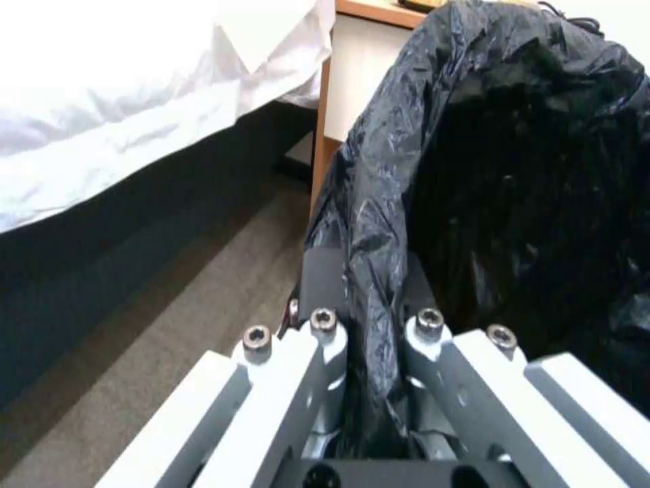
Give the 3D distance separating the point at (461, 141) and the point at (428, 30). They're about 2.1 in apart.
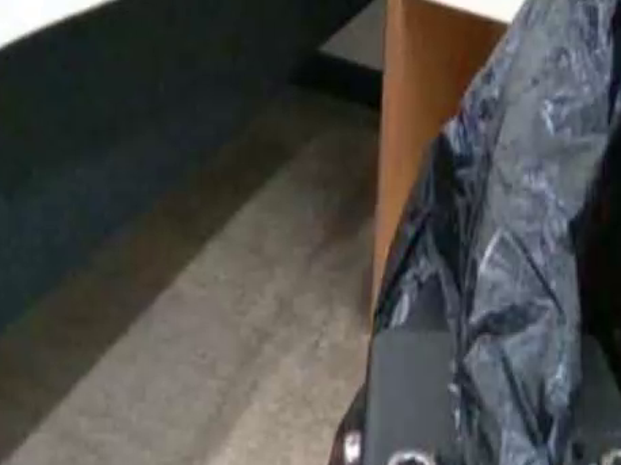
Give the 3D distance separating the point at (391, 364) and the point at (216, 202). They're about 30.4 in apart.
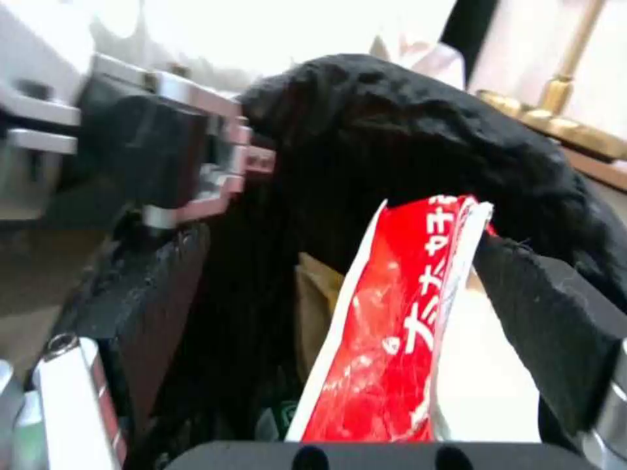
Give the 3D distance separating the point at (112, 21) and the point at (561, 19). They're about 35.2 in apart.
